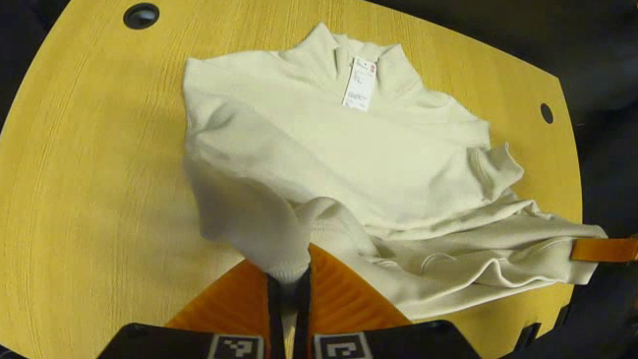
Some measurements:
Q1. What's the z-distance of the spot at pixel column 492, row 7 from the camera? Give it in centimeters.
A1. 33.1 centimeters.

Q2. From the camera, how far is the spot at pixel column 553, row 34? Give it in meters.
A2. 0.361 meters.

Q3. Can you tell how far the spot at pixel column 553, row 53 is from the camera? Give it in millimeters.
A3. 419 millimeters.

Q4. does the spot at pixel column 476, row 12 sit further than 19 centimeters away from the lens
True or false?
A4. True.

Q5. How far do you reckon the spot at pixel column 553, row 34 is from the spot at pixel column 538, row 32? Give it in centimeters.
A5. 3.4 centimeters.

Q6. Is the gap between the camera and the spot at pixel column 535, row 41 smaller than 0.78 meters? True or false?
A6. True.

